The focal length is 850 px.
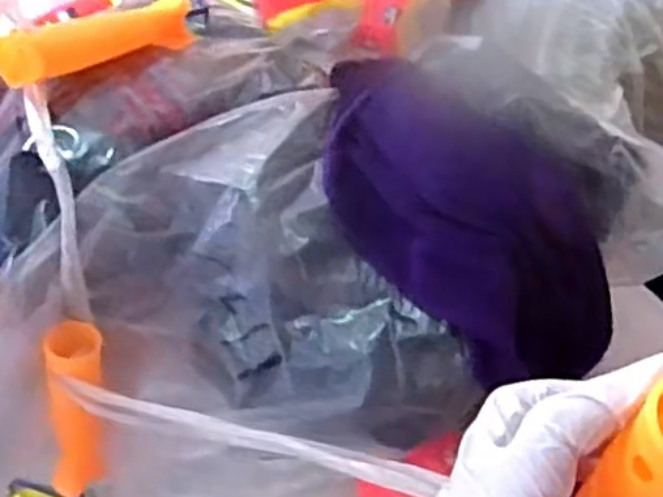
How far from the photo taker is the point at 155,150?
1.811ft

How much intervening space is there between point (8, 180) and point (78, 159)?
46 mm

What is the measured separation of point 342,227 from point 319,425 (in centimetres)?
11.5

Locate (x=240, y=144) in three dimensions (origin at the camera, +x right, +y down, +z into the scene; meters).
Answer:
(-0.058, -0.066, 0.548)

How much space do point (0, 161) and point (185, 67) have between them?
0.456 ft

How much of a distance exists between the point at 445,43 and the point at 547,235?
0.509 ft

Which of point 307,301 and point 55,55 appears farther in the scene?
point 55,55

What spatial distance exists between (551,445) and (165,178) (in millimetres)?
362

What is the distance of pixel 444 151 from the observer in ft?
1.605

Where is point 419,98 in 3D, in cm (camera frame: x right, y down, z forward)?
(5.2, -8.9, 50.5)

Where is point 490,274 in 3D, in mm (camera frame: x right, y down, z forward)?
(91, 15, 483)

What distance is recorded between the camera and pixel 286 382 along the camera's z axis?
49.8 cm

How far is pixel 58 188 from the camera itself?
54.7 centimetres

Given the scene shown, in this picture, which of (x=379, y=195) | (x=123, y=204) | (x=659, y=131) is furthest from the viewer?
(x=659, y=131)

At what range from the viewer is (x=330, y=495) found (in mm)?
525

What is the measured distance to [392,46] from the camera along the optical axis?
684mm

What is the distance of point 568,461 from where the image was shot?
0.829ft

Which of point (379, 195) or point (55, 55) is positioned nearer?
point (379, 195)

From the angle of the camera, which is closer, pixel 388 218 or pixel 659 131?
pixel 388 218

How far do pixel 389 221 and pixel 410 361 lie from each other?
0.266 feet

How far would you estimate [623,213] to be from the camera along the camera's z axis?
518 millimetres

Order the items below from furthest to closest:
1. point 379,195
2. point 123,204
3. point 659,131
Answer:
point 659,131
point 123,204
point 379,195

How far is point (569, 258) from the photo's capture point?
515 mm
